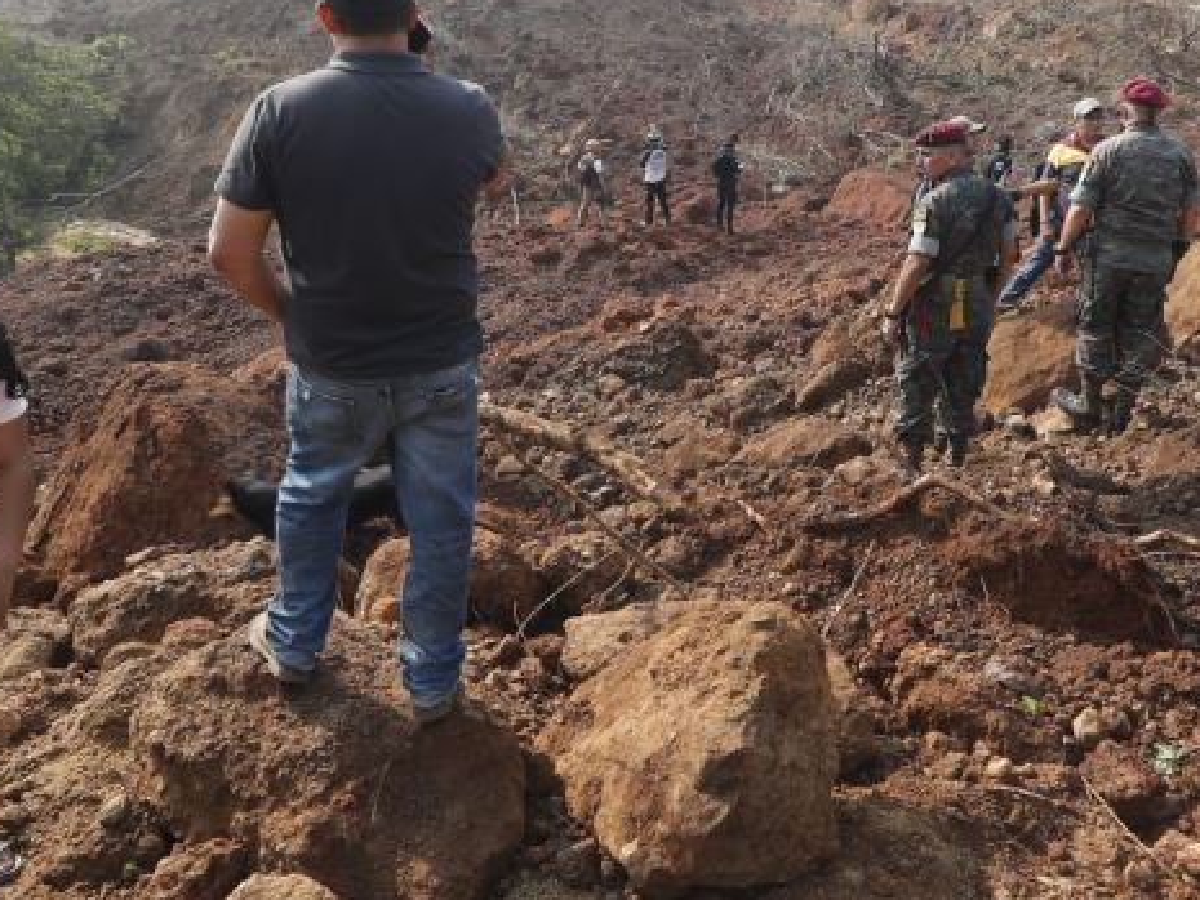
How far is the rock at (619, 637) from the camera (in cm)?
288.1
